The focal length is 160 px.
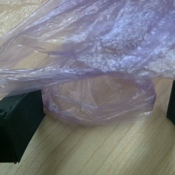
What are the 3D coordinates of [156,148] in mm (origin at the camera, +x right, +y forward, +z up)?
(40, 92, -35)

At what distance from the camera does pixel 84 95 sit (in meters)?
0.10

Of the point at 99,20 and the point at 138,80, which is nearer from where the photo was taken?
the point at 138,80

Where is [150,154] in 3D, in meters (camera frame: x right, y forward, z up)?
(0.036, 0.090, -0.039)

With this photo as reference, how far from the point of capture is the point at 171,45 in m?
0.11

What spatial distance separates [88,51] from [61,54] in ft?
0.06

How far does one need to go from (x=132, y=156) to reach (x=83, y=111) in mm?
38

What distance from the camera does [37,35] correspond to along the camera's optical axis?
4.75 inches

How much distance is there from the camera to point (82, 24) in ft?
0.41

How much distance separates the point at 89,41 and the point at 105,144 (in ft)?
0.23

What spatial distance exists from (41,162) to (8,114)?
0.04m

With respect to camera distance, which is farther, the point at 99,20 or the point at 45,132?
the point at 99,20

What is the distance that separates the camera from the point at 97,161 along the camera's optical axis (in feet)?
0.29

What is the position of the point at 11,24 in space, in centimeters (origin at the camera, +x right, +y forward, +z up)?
(-6.2, 13.2, 5.2)

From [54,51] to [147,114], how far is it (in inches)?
2.87

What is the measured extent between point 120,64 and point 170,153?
0.196 feet

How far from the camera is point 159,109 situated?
93 mm

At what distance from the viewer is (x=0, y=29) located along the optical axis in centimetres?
12.9

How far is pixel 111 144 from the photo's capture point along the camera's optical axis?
9.3 centimetres

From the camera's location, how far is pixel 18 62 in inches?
4.36
